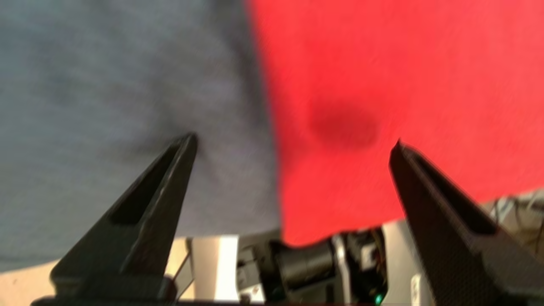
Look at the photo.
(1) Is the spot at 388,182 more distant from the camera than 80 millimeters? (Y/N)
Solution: Y
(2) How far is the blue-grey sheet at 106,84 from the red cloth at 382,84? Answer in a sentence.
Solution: The blue-grey sheet at 106,84 and the red cloth at 382,84 are 119 millimeters apart.
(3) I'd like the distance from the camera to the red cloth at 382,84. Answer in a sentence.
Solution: The camera is separated from the red cloth at 382,84 by 133 millimeters.
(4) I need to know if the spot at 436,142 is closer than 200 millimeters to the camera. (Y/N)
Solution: Y
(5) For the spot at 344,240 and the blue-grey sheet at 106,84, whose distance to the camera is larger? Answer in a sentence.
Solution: Given the spot at 344,240 and the blue-grey sheet at 106,84, the farther one from the lens is the spot at 344,240.
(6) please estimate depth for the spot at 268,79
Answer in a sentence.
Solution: Looking through the camera, the spot at 268,79 is about 115 millimeters away.
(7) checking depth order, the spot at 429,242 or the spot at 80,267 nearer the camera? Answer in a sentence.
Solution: Comparing the spot at 429,242 with the spot at 80,267, the nearer to the camera is the spot at 80,267.
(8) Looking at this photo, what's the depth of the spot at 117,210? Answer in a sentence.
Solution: By my estimate, the spot at 117,210 is 80 millimeters from the camera.
